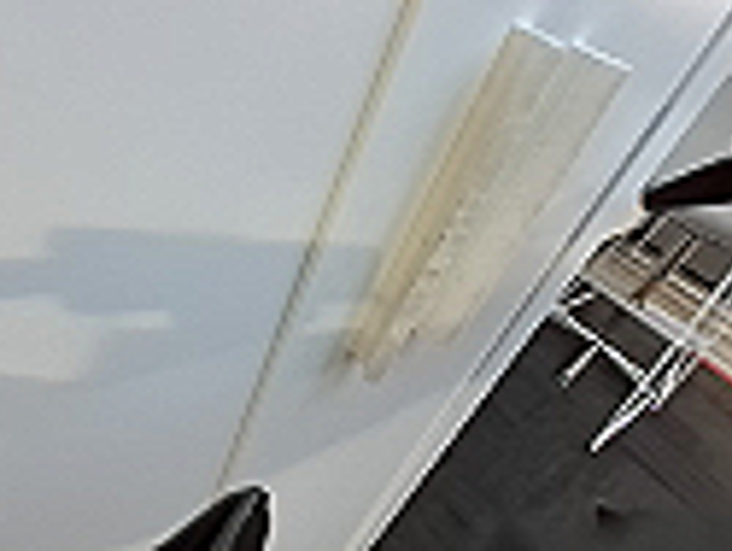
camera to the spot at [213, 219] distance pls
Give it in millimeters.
210
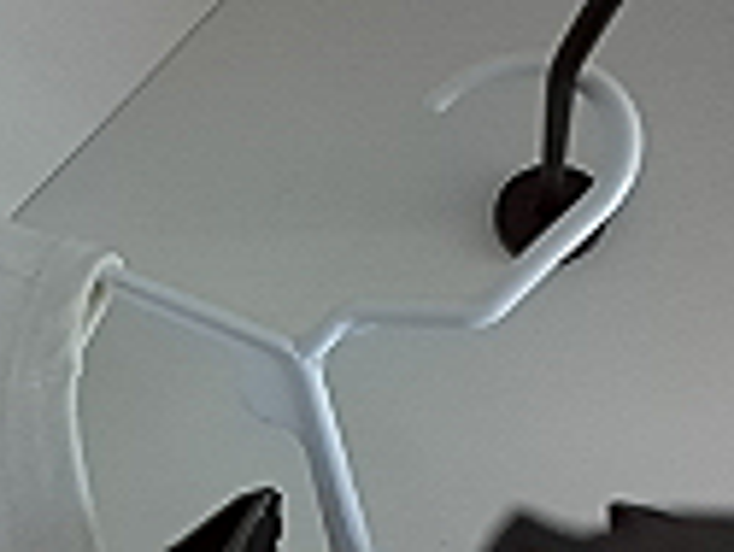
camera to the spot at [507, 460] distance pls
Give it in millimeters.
218
